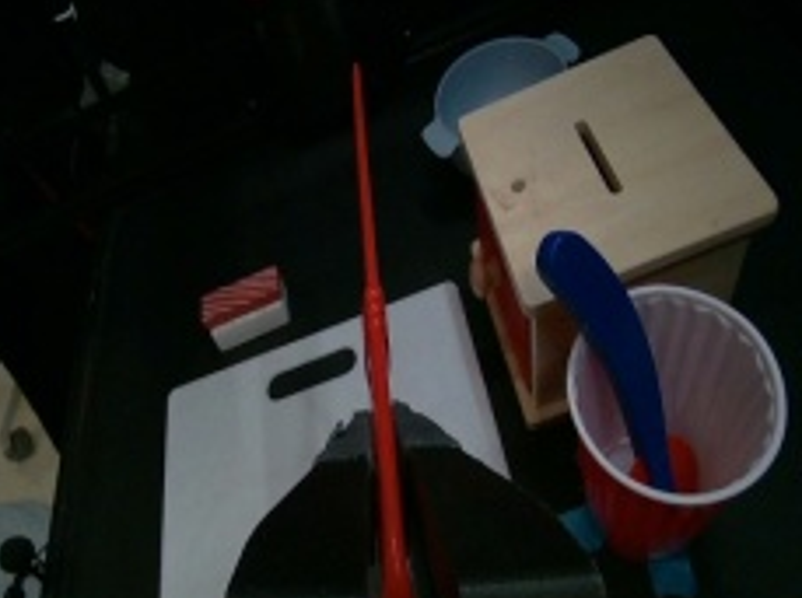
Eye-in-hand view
Prompt: What would the reddish block at (x=243, y=302) measure tip to tip (cm)? Tell me briefly.
Response: Roughly 7.6 cm.

Prompt: Depth-wise, the red cup at (x=667, y=414) or the grey bowl at (x=499, y=82): which comes first? Tell me briefly.
Response: The red cup is in front.

Prompt: Which is the more faraway one, the wooden box at (x=625, y=169) or the reddish block at (x=243, y=302)? Tell me briefly.
Response: The reddish block is more distant.

